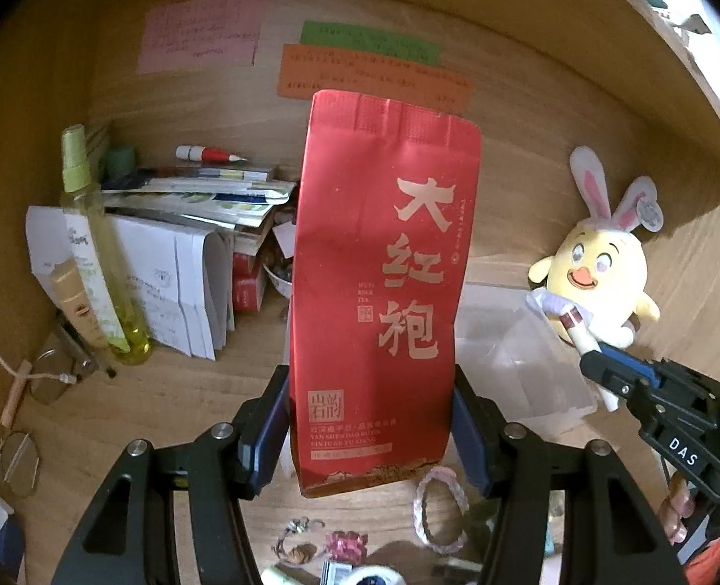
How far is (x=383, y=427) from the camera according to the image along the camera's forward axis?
9.0 centimetres

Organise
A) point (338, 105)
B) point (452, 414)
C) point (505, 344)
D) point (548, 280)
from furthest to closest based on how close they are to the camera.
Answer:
1. point (548, 280)
2. point (505, 344)
3. point (452, 414)
4. point (338, 105)

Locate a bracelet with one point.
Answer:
[442, 505]

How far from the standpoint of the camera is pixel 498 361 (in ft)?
1.059

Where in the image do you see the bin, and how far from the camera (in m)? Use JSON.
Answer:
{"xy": [519, 356], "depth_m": 0.310}

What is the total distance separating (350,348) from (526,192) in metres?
0.382

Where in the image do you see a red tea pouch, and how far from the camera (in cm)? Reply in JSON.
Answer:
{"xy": [385, 291], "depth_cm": 8.7}

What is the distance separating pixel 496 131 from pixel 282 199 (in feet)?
0.858

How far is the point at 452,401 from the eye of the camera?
99 millimetres

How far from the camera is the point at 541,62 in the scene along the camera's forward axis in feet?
0.783

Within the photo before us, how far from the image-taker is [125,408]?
0.649 feet

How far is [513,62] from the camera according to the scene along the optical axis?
244 mm

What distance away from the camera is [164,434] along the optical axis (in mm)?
194

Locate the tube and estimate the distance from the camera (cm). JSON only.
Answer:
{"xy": [581, 336], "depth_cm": 17.2}

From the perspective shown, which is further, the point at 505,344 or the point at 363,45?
the point at 505,344

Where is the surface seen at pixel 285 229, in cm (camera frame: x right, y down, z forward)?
(-7.1, -6.0, 28.3)

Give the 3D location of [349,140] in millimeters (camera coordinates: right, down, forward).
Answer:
(-3, -40, 73)

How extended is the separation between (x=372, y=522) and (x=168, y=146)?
41.9cm

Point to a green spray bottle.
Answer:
(96,256)

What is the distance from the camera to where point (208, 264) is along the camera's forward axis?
20.8 cm

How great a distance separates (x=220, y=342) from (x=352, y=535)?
8.08 inches

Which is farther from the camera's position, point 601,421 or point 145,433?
point 601,421
